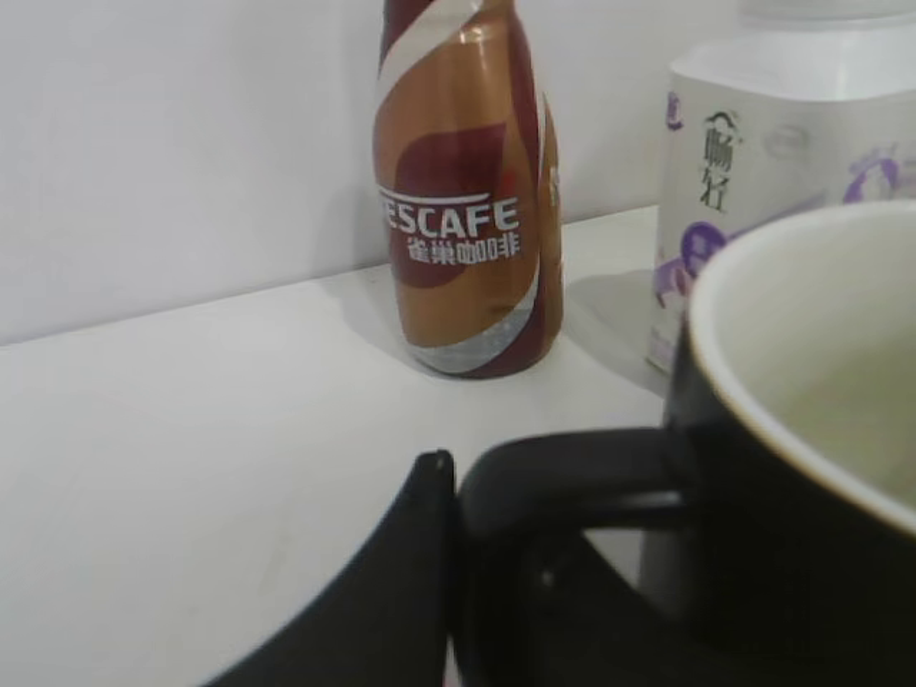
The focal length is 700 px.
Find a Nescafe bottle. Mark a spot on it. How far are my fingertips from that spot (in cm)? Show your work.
Where the fingertips would meet: pixel (471, 505), depth ~ 12.0 cm
Nescafe bottle: pixel (465, 201), depth ~ 19.6 cm
Ahead = object depth - fingertip depth = 19.6 - 12.0 = 7.6 cm
Right of the fingertips ~ 0.0 cm
Down from the fingertips ~ -6.5 cm
Distance = sqrt(ahead**2 + right**2 + down**2) = sqrt(7.6**2 + 0.0**2 + (-6.5)**2) = 10.0 cm
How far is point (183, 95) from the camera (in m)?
0.254
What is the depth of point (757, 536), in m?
0.075
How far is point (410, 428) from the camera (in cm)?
21.0
